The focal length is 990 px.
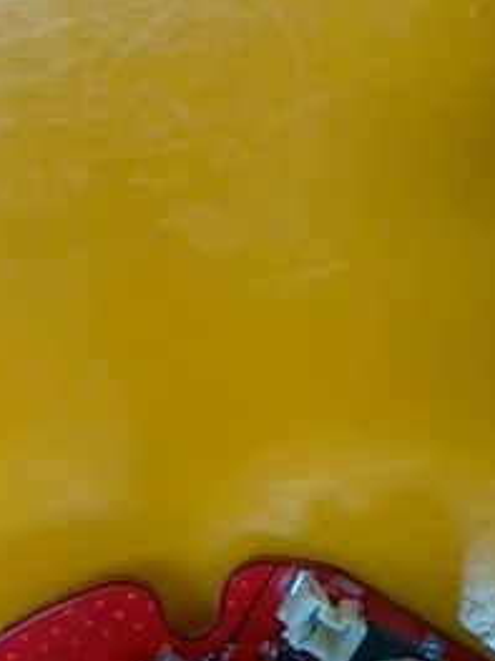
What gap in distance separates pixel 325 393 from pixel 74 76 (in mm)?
42

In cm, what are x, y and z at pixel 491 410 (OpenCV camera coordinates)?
(2.7, 0.9, 10.6)

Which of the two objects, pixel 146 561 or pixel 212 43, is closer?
pixel 212 43

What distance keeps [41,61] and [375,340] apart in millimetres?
45

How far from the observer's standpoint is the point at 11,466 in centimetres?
11.7

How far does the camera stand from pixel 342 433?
110mm

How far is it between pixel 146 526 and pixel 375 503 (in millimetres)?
27

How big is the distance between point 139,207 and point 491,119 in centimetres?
3.7

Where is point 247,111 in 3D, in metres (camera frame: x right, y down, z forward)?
(0.000, -0.022, 0.099)

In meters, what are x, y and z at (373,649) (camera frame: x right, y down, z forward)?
(0.015, 0.037, 0.116)

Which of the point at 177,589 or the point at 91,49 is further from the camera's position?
the point at 177,589

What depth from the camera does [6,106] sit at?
4.05 inches

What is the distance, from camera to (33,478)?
0.386 ft

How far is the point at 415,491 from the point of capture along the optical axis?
0.111 m

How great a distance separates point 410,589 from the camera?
0.378 feet

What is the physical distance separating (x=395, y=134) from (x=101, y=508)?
0.055 metres

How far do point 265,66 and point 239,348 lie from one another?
0.030 m

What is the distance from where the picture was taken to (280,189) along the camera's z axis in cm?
10.1

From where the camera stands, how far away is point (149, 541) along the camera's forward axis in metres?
0.118

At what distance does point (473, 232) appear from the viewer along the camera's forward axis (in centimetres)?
9.9
